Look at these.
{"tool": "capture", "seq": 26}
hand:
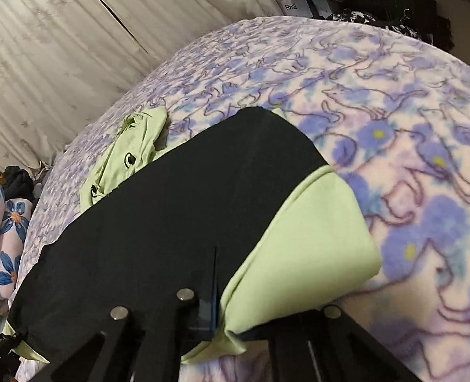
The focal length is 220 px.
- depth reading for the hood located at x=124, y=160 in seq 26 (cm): 38.0
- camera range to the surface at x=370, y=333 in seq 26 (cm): 9.7
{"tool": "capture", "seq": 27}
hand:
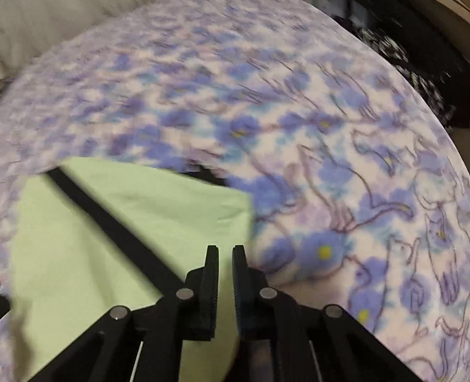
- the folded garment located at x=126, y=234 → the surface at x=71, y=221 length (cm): 6.3
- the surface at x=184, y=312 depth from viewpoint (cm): 7.2
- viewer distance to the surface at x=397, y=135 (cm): 22.5
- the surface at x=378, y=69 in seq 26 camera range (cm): 23.5
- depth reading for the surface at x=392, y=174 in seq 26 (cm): 14.7
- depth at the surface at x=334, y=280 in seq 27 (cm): 15.7
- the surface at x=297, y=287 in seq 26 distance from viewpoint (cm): 7.2
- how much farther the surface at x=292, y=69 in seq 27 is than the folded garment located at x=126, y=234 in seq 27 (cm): 13.6
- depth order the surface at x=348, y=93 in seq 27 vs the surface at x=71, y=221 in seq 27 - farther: surface at x=348, y=93 in seq 27
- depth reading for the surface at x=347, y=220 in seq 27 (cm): 18.4
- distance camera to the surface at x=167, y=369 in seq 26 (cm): 4.1
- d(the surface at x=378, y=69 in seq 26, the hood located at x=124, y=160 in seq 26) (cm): 47.9
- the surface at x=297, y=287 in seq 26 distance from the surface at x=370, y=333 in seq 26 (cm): 9.2
